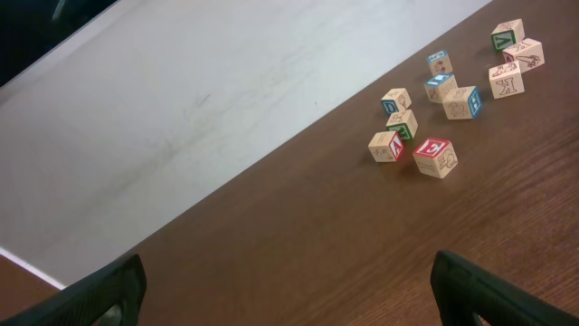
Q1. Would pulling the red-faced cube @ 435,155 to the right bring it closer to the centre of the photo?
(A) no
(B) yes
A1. (A)

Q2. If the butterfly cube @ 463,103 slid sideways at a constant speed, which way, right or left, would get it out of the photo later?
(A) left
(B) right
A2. (A)

